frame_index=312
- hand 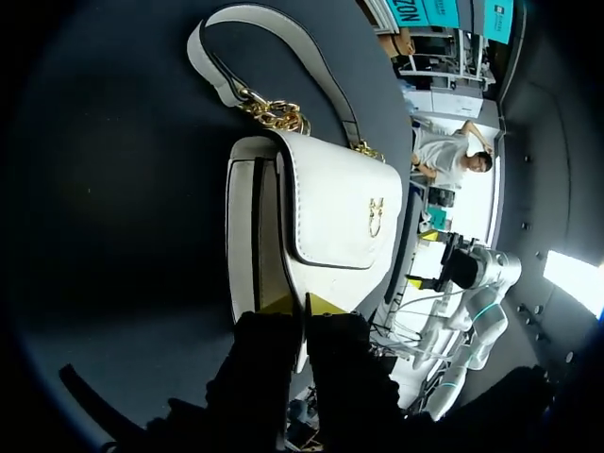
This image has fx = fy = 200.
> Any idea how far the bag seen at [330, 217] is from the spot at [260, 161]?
1.8 in
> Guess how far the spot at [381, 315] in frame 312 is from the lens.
182.5 in
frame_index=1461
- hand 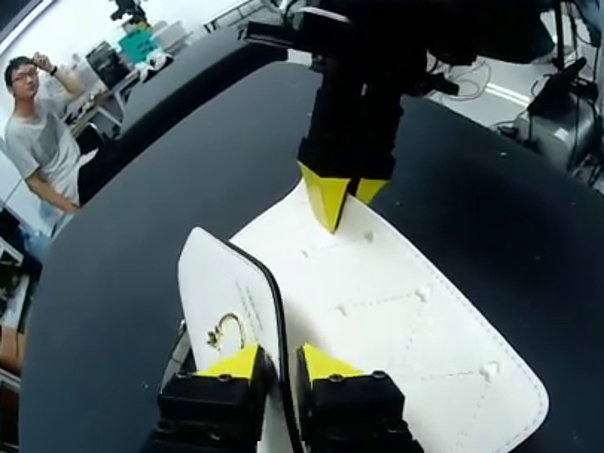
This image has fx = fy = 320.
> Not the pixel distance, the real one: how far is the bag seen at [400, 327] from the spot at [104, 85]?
194.2 in
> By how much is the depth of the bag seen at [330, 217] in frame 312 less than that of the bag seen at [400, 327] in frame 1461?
1.1 in
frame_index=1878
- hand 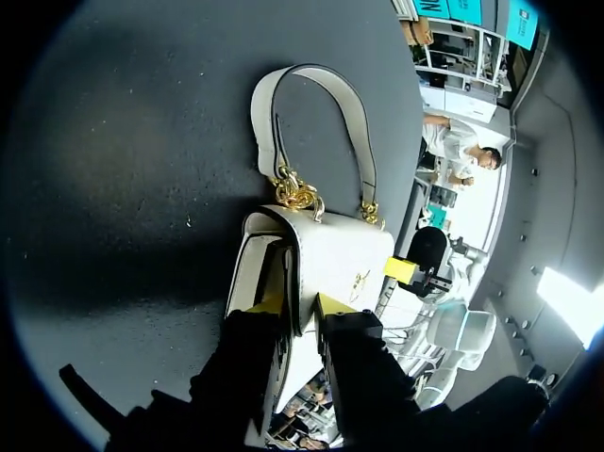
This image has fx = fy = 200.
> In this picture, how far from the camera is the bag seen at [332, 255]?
4.6 in
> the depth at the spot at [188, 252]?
3.3 in
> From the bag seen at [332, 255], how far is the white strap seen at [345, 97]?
4.7 in
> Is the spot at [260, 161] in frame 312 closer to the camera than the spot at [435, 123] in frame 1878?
Yes
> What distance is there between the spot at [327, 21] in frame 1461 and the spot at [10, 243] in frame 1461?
158.6 in
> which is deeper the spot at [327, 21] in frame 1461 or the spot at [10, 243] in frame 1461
The spot at [10, 243] in frame 1461
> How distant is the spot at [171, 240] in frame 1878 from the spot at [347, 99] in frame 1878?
6.0 in
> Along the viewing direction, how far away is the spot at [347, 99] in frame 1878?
5.2 in
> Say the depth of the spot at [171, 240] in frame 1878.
3.0 in
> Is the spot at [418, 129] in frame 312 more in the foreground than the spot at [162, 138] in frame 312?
No
